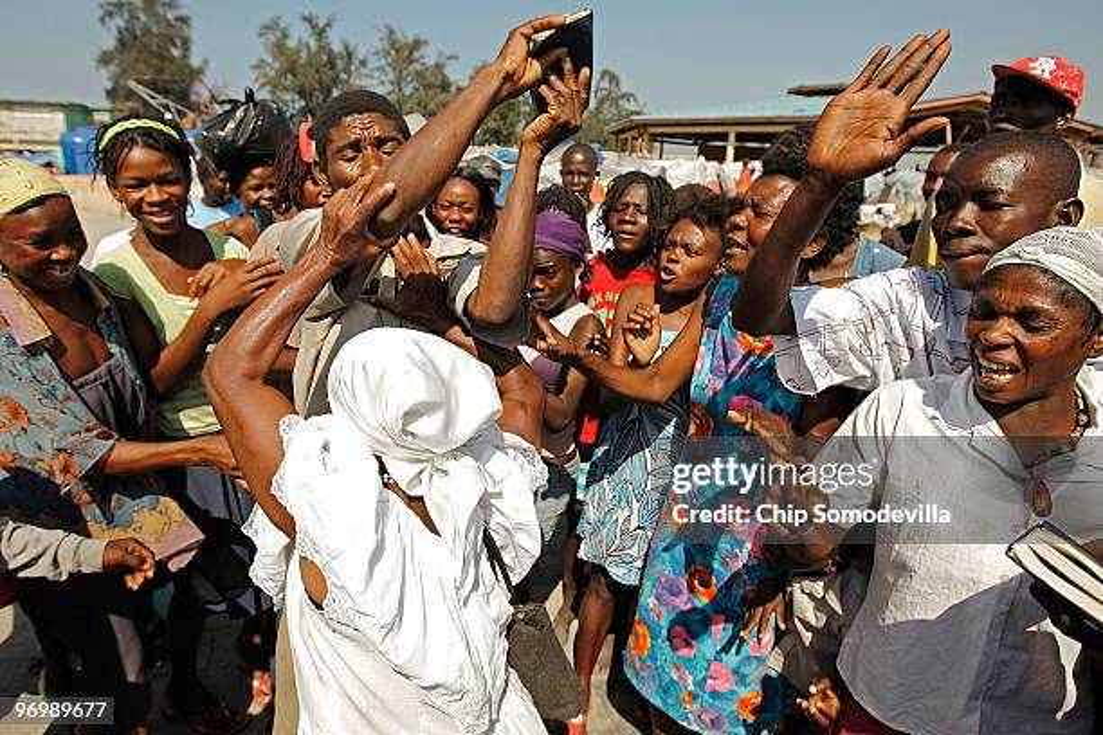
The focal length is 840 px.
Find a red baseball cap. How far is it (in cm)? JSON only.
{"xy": [1048, 74], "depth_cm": 208.2}
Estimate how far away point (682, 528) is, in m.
1.929
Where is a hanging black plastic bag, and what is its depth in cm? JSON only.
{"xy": [244, 130], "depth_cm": 295.3}
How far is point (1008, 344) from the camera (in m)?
1.240
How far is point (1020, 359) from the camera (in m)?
1.240
